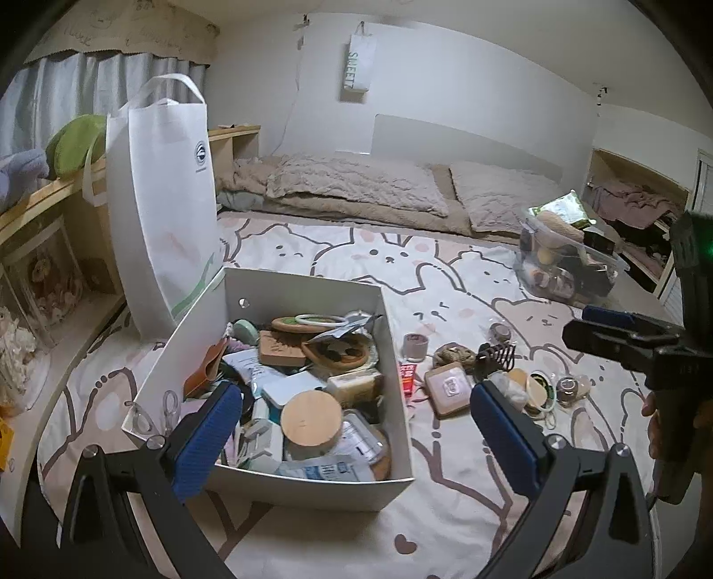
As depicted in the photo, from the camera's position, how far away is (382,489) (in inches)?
7.53

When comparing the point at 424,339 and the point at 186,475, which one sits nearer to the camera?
the point at 186,475

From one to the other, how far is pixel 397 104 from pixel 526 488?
4.664ft

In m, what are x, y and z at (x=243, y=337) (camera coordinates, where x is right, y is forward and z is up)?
(-0.174, 0.405, -0.048)

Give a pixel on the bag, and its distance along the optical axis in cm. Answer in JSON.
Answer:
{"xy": [165, 201], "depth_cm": 31.2}

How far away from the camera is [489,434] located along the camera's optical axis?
0.089 meters

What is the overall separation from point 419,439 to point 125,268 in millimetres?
498

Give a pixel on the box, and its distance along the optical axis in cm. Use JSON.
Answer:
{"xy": [312, 486], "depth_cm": 18.2}

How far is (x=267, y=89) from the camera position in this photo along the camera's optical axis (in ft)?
3.184

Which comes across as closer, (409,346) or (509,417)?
(509,417)

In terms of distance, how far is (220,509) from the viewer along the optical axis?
21.4cm

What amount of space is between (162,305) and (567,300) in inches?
39.75

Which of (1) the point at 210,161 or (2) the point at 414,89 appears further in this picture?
(2) the point at 414,89

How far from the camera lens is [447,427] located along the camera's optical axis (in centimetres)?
35.4

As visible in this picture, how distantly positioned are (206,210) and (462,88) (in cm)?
130.9

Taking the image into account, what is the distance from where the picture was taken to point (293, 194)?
0.883m

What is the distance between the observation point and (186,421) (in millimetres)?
77

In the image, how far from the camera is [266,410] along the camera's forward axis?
288mm

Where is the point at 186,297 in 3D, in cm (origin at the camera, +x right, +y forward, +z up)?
(-28.6, 40.9, 1.6)
